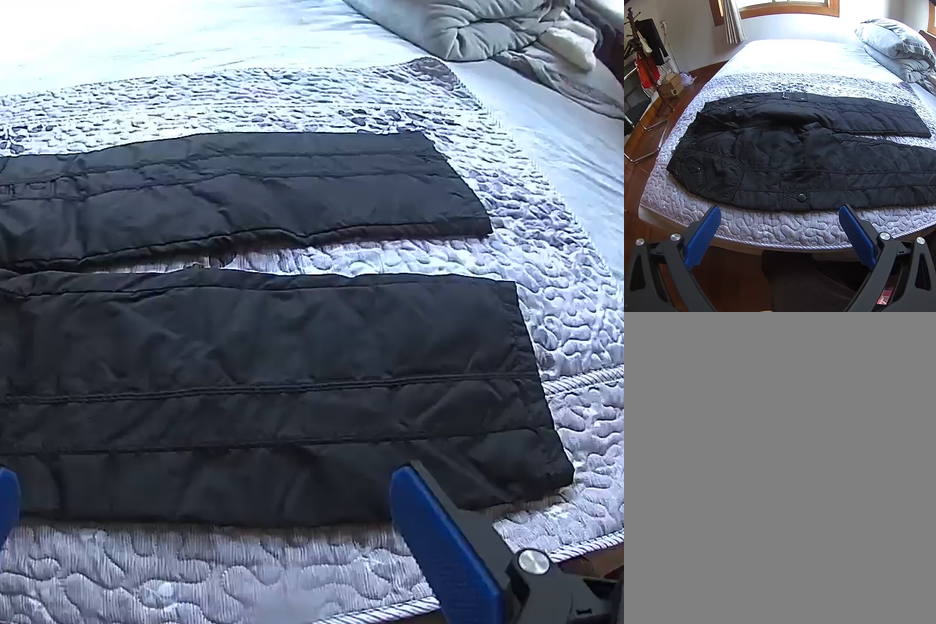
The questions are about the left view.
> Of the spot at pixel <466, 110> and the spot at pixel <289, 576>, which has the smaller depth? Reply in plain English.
The spot at pixel <289, 576>, it seems.
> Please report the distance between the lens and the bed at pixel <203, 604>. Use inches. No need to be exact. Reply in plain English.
It's 9 in away.
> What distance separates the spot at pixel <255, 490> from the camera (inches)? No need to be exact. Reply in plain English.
Somewhere near 11 in.
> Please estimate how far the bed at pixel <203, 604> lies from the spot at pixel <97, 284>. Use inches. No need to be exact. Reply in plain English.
Roughly 10 in in a straight line.
